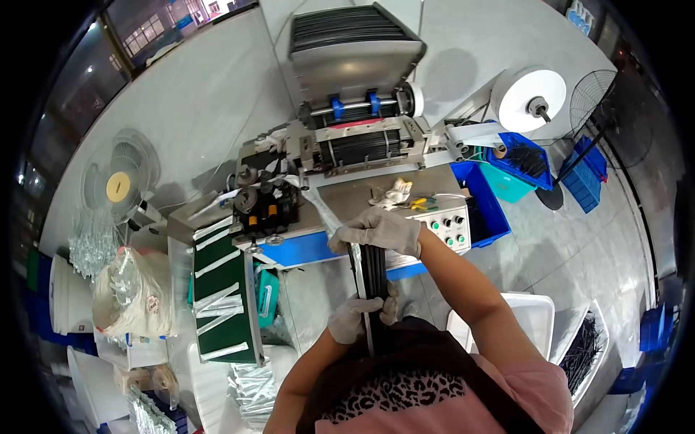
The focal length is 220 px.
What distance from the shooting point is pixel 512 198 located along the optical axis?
1.285 metres

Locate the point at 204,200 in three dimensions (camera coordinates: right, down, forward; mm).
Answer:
(-629, -131, 788)

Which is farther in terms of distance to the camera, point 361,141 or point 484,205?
point 484,205

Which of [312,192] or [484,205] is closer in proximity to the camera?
[312,192]

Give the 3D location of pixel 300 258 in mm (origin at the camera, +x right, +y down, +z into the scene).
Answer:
(-325, 168, 1368)

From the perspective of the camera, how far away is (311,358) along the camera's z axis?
34.5 centimetres

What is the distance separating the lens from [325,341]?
1.178ft

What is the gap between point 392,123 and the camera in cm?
59.7

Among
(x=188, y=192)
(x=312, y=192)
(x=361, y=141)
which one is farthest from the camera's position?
(x=188, y=192)

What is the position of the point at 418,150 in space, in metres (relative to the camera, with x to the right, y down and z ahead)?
(0.230, -0.284, 0.715)

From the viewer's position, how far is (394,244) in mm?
320

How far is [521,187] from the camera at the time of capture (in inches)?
46.88

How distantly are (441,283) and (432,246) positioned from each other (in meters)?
0.066

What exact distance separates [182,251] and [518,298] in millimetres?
1770

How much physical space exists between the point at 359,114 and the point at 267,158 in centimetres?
49.0

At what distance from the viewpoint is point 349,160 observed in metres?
0.708

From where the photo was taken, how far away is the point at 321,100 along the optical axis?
22.41 inches

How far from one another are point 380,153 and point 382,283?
0.494m

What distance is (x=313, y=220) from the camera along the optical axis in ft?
2.647

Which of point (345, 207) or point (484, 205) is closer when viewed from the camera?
point (345, 207)

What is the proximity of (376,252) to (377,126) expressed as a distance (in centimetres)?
43.5

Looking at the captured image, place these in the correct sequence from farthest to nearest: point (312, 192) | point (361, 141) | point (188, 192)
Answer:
point (188, 192), point (312, 192), point (361, 141)

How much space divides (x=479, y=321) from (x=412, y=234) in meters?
0.179
